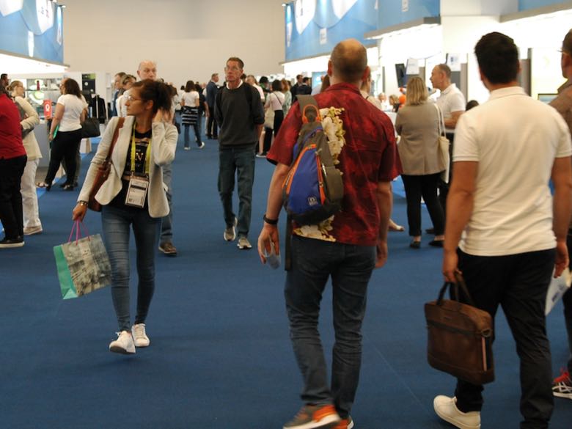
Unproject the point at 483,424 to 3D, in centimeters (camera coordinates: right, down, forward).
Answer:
(75, 80, 323)

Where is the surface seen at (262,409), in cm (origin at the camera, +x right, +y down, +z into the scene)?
(-10, 78, 339)

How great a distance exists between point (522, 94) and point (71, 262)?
2249mm

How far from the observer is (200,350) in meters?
4.20

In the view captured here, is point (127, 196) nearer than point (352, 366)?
No

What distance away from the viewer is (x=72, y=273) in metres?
3.98

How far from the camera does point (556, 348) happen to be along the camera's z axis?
4201 mm

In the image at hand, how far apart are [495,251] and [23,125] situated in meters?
5.69

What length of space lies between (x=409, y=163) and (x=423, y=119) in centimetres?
36

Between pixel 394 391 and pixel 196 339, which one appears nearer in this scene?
pixel 394 391

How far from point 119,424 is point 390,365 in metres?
1.34

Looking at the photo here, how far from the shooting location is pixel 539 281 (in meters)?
2.79

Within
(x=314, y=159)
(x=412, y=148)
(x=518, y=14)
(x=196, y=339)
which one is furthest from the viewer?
(x=518, y=14)

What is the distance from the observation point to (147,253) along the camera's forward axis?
410 centimetres

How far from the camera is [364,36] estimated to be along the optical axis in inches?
756

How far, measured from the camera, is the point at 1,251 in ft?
22.9

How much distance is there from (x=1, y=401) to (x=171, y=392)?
2.31 ft

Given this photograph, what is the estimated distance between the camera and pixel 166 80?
37078 mm

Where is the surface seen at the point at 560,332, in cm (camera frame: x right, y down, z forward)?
(145, 62, 449)

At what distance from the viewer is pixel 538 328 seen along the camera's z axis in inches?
112

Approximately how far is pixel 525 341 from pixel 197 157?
13817 mm

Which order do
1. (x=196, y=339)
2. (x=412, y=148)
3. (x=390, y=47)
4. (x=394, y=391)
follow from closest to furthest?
1. (x=394, y=391)
2. (x=196, y=339)
3. (x=412, y=148)
4. (x=390, y=47)

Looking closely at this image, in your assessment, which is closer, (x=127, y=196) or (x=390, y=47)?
(x=127, y=196)
